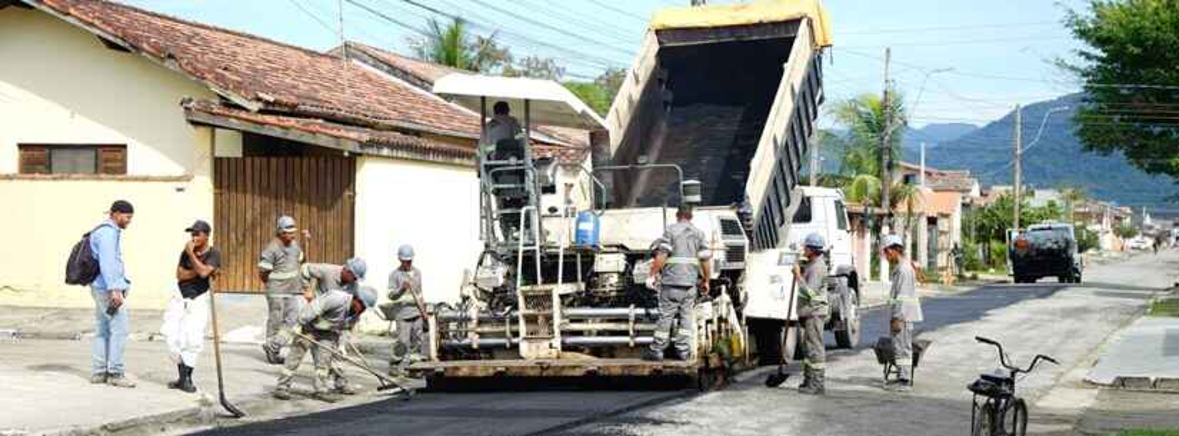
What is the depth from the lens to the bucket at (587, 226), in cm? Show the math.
Edges: (587, 210), (587, 246)
True size across the line of sight ≈ 35.9 cm
Size in the image = 246 - 210 = 36 px
Focal length ≈ 1590 px
Depth = focal length * true size / size in the image = 1590 * 35.9 / 36 = 1585.6 cm
